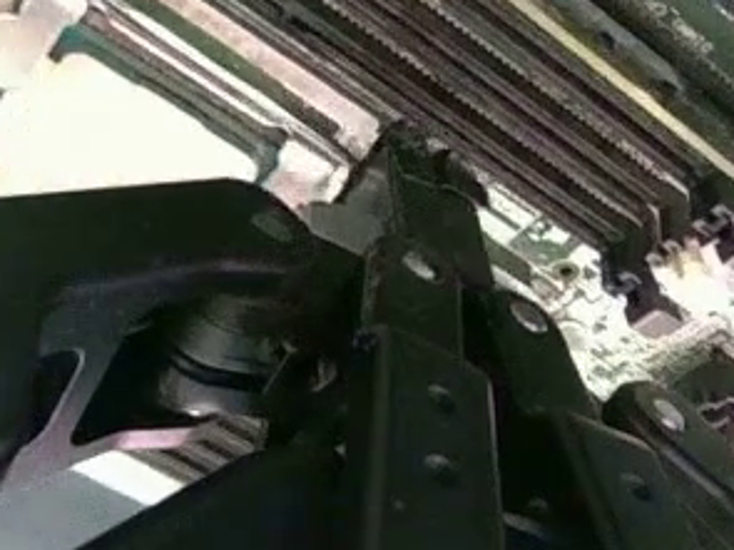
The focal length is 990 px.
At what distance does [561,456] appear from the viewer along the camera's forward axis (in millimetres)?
96

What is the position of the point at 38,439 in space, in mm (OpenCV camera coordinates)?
(-31, 15, 91)

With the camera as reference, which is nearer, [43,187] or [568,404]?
[568,404]

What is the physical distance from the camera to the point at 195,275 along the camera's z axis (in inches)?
3.87

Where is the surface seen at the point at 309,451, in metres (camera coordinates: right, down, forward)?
(-0.005, 0.015, 0.087)

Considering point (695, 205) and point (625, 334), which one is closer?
point (695, 205)

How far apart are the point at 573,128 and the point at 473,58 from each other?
0.02m

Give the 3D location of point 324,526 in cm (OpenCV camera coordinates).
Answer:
(-0.3, 2.0, 8.0)

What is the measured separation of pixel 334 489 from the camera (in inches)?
3.29

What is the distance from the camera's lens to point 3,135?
0.17 m

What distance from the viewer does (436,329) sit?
10.9 cm

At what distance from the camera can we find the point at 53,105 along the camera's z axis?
169 millimetres

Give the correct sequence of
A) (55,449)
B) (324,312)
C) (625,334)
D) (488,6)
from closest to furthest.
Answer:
1. (55,449)
2. (324,312)
3. (488,6)
4. (625,334)

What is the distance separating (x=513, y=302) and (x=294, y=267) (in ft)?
0.11

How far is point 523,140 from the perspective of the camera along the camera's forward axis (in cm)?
16.9

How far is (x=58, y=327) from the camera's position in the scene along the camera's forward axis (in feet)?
0.28

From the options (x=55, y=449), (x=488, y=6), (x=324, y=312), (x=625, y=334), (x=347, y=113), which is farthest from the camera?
(x=625, y=334)

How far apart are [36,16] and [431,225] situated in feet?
0.24

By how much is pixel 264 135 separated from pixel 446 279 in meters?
0.06

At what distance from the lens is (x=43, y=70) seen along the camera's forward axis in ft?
0.54

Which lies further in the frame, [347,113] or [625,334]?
[625,334]

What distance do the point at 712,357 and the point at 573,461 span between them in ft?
0.39

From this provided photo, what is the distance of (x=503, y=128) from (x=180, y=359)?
0.08 metres
